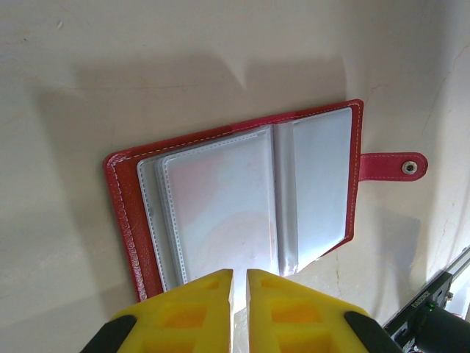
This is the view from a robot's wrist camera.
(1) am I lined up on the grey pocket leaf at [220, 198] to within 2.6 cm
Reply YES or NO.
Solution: YES
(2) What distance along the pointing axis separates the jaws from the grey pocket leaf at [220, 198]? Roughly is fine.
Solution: 4 cm
